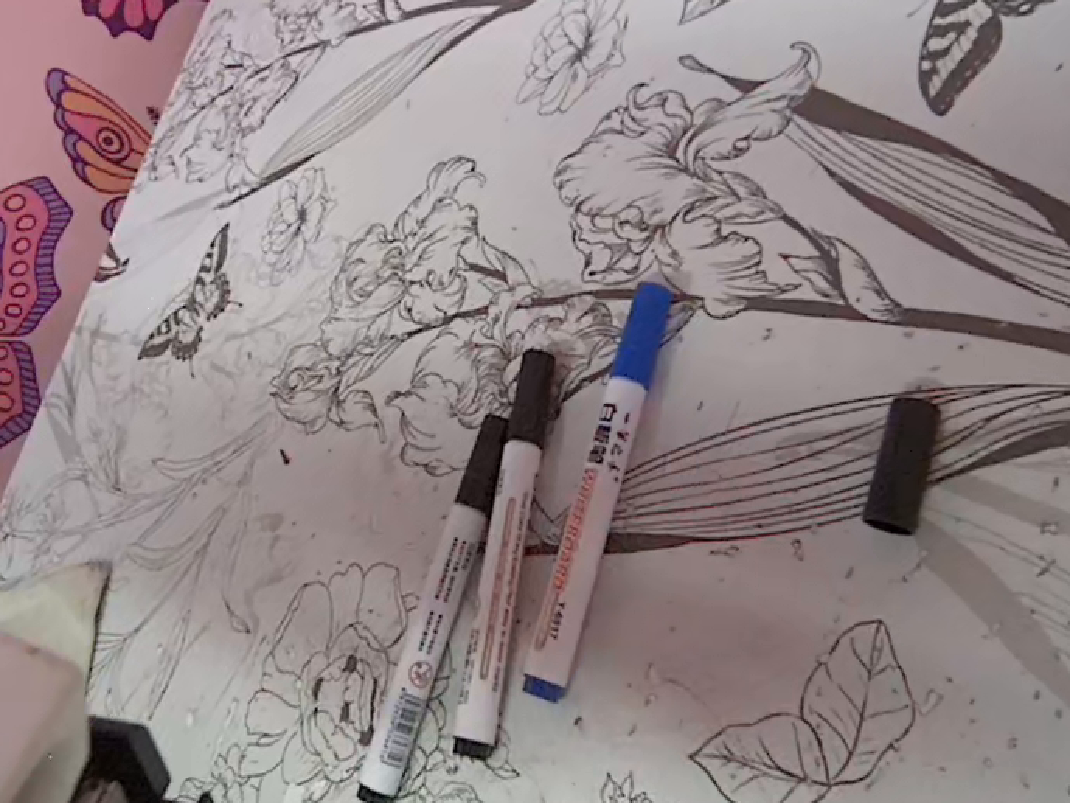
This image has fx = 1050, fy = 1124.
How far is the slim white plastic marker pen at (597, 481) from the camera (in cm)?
33.4
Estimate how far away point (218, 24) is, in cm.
70.4
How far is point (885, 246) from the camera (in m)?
0.323
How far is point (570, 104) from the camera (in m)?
0.443
